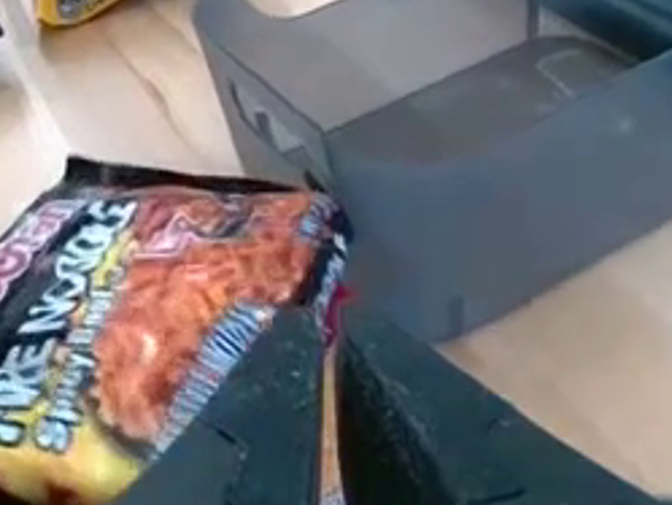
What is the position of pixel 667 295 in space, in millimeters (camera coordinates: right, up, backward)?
(107, -14, -304)

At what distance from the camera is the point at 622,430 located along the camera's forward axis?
0.268 metres

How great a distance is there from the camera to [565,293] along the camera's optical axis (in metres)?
0.309

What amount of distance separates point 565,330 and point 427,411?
0.744 ft

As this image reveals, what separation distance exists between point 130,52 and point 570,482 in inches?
16.64

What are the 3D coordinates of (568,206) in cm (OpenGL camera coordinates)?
(7.1, 1.5, -28.5)

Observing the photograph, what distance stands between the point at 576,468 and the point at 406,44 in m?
0.333

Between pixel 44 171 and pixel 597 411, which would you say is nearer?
pixel 597 411

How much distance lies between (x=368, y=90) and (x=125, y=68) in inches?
5.32

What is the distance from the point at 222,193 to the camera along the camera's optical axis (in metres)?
0.253

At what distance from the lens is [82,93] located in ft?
1.406

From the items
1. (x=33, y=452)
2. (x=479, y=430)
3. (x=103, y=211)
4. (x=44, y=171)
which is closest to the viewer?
(x=479, y=430)

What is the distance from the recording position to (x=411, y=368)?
0.090 meters

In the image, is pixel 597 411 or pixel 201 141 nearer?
pixel 597 411

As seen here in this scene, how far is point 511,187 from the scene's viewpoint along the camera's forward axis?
10.32 inches

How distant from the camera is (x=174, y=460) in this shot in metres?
0.069

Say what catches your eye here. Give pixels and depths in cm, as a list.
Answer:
- packet (109, 333): 21.9 cm

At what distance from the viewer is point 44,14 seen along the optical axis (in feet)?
1.533
